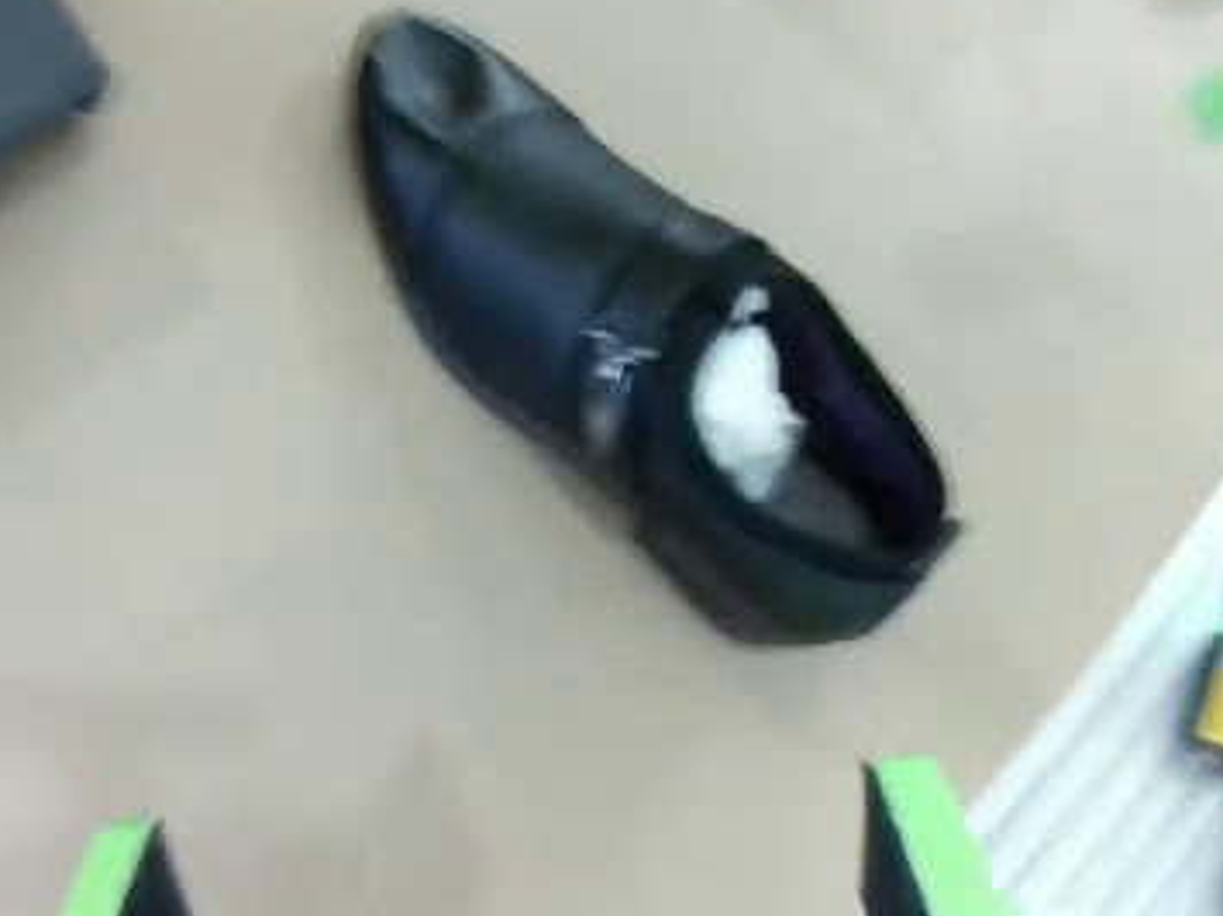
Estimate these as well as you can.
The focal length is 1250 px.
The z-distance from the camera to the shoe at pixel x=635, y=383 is 37.6cm.
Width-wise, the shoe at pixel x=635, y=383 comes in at 9.7cm.
